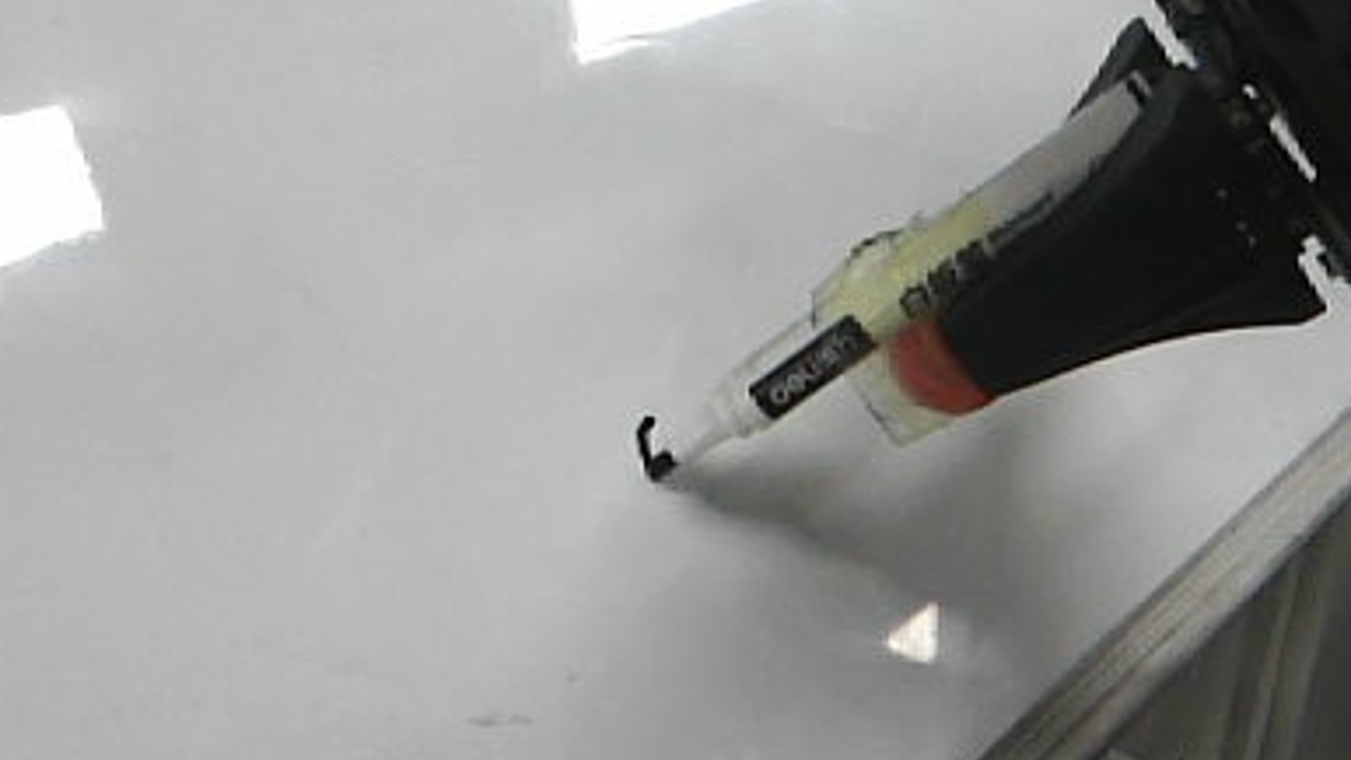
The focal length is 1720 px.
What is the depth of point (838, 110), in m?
0.469
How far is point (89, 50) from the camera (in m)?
0.335
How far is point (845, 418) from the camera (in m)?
0.419
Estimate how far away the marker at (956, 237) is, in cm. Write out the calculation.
Real span: about 12.9 cm
Edges: (643, 461), (1138, 107)
Span in the image = sqrt((1138 - 643)^2 + (461 - 107)^2) = 609 px
Distance = focal length * real span / span in the image = 1720 * 12.9 / 609 = 36.4 cm
